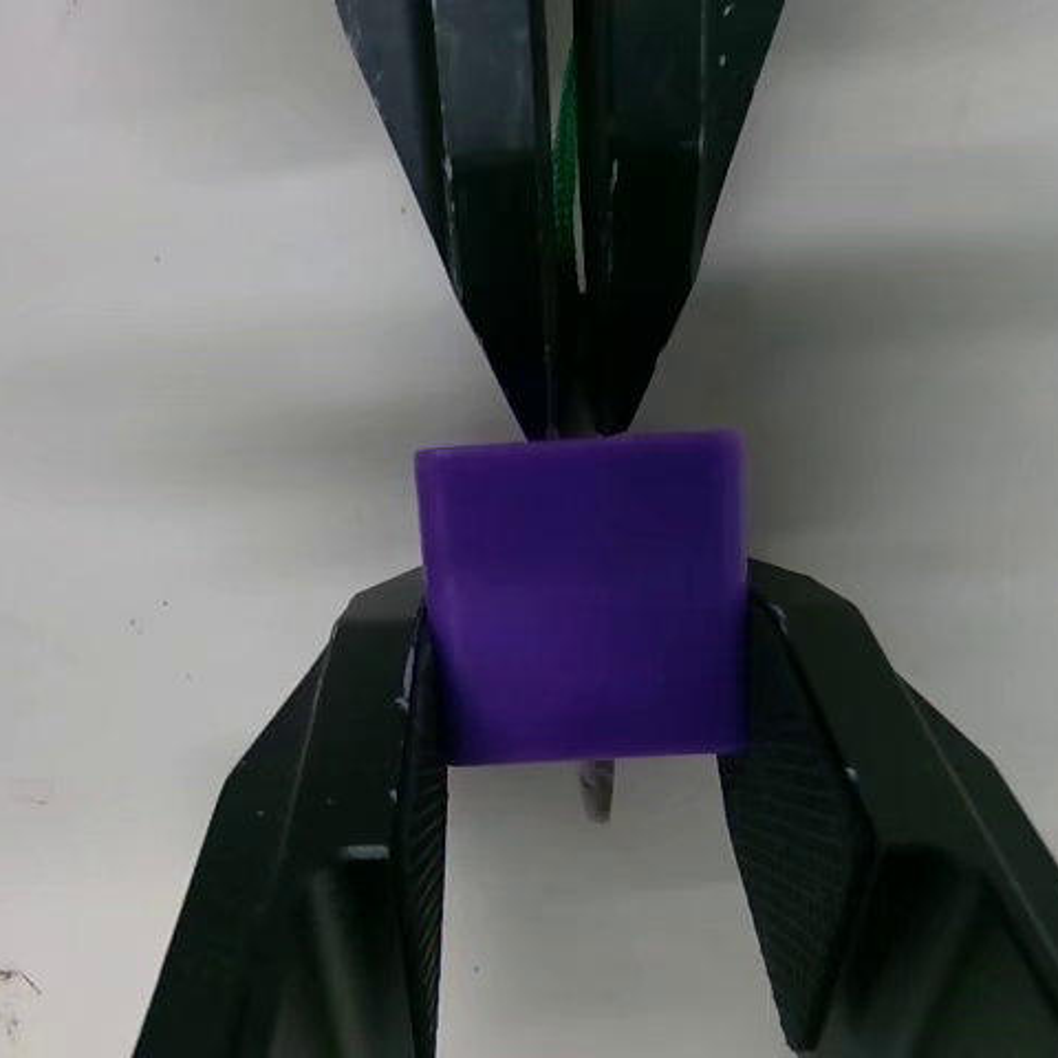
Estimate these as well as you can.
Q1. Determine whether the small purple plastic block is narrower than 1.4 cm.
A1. No

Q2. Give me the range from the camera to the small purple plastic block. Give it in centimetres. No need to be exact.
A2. 8 cm

